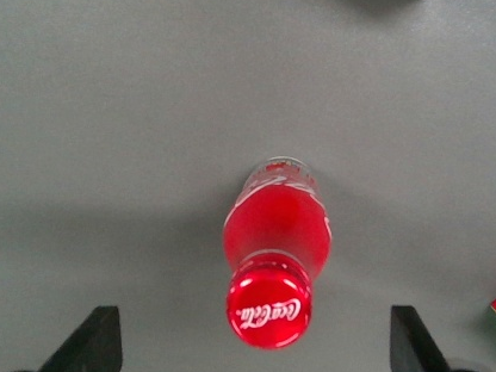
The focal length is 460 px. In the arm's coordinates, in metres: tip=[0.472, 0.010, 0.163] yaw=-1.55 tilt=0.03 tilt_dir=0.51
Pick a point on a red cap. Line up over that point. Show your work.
Red cap: pixel (270, 287)
Where the gripper would land: (251, 314)
Gap right in the image ≈ 0.007 m
Gap up in the image ≈ 0.014 m
Image right, in the arm's axes = (cos(yaw), sin(yaw)) = (cos(-1.55), sin(-1.55)) = (0.021, -1.000)
Image up, in the arm's axes = (-sin(yaw), cos(yaw)) = (1.000, 0.021)
Move = gap right × image right + gap up × image up = 0.007 × (0.021, -1.000) + 0.014 × (1.000, 0.021) = (0.014, -0.007) m
Goal = tip + move = (0.472, 0.010) + (0.014, -0.007) = (0.486, 0.003) m
Distance to move = √(0.014² + (-0.007)²) = 0.016 m
Lined up before the move (within 0.02 m)? 0.016 < 0.02, so yes
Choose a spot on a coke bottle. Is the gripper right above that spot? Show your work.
Coke bottle: pixel (278, 236)
Where the gripper would land: (251, 314)
Gap right in the image ≈ 0.008 m
Gap up in the image ≈ 0.021 m
Image right, in the arm's axes = (cos(yaw), sin(yaw)) = (cos(-1.55), sin(-1.55)) = (0.021, -1.000)
Image up, in the arm's axes = (-sin(yaw), cos(yaw)) = (1.000, 0.021)
Move = gap right × image right + gap up × image up = 0.008 × (0.021, -1.000) + 0.021 × (1.000, 0.021) = (0.021, -0.008) m
Goal = tip + move = (0.472, 0.010) + (0.021, -0.008) = (0.493, 0.002) m
Distance to move = √(0.021² + (-0.008)²) = 0.022 m
Lined up (within 0.02 m)? 0.022 ≥ 0.02, so no
